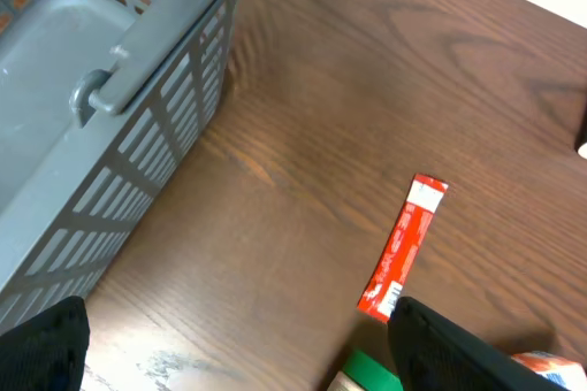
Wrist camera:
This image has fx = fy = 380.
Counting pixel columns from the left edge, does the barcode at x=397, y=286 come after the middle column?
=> Yes.
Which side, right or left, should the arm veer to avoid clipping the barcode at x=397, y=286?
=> Left.
